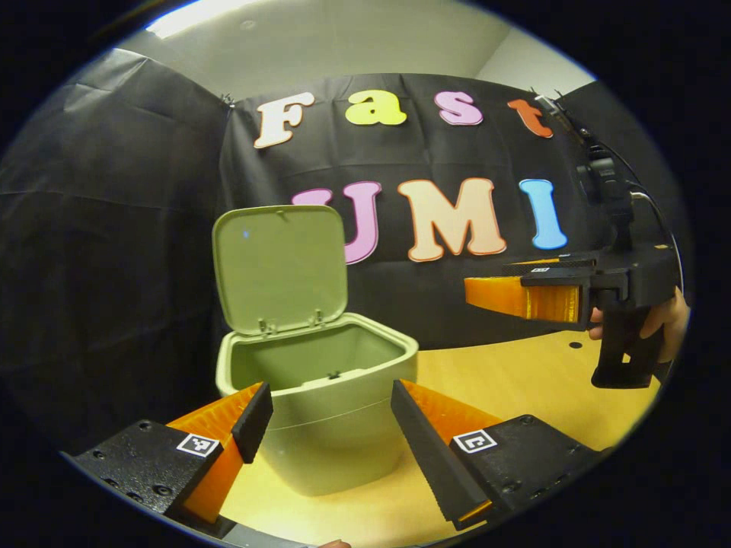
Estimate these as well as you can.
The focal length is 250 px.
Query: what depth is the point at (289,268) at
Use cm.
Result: 32.7 cm
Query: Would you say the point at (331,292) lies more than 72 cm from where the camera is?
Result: No
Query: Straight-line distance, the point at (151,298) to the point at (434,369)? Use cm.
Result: 79.8 cm
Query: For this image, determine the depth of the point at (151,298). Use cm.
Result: 46.1 cm
